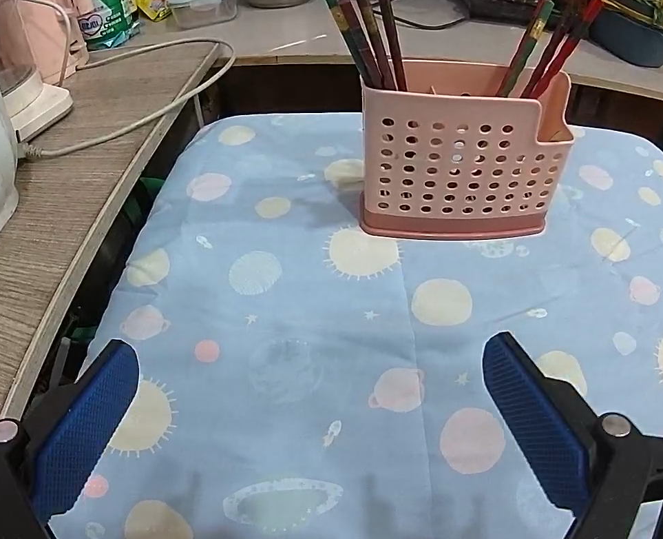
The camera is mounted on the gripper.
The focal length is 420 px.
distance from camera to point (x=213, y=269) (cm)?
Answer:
Roughly 36.4 centimeters.
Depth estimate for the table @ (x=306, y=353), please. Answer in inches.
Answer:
That's 12.3 inches.
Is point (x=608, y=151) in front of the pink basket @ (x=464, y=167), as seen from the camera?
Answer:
No
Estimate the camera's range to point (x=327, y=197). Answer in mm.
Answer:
420 millimeters or so.
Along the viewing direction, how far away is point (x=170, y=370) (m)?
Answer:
It's roughly 0.302 meters from the lens.
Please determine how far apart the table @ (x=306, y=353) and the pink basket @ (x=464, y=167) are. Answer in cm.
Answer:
19.1 centimeters or so.
